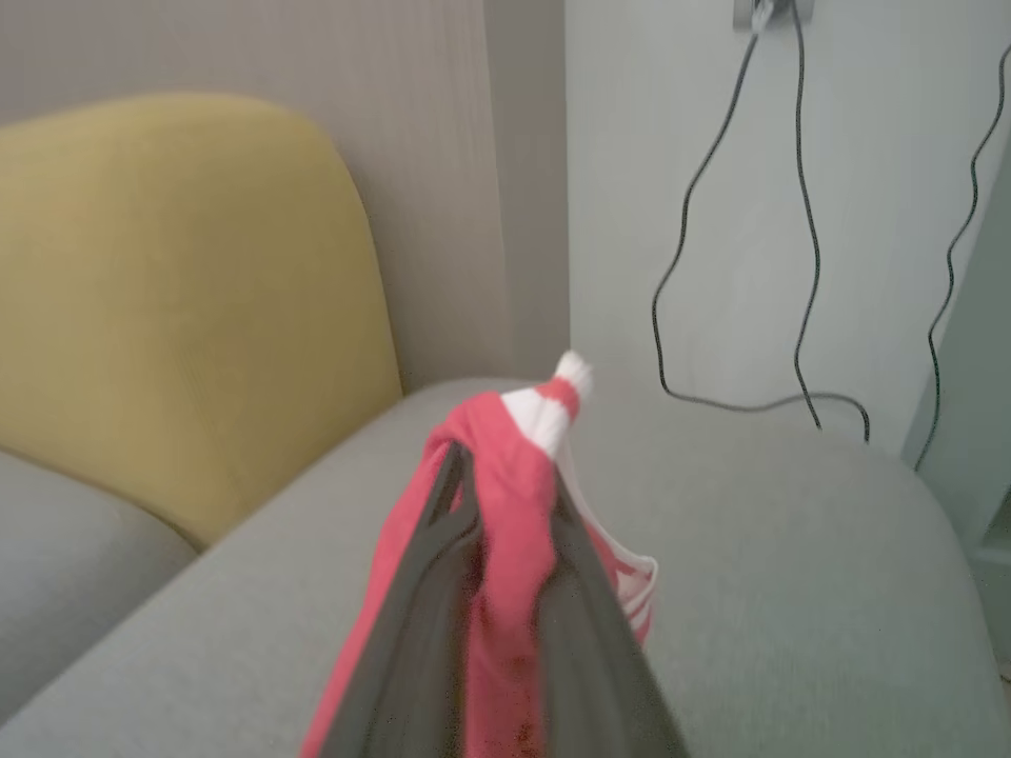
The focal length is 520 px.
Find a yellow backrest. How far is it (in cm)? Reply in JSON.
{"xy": [104, 293], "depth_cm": 41.9}
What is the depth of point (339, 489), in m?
0.432
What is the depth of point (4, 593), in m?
0.394
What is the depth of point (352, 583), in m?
0.329
